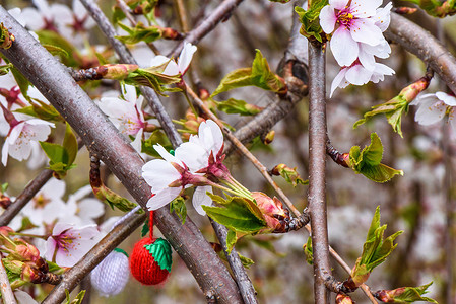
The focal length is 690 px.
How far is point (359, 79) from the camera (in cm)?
36.3
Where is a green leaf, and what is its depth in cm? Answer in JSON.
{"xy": [374, 249], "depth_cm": 32.1}
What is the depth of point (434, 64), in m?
0.41
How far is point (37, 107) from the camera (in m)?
0.42
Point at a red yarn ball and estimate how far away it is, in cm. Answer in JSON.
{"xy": [146, 264], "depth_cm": 37.2}
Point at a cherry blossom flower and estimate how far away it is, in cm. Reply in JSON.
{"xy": [169, 179], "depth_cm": 33.8}
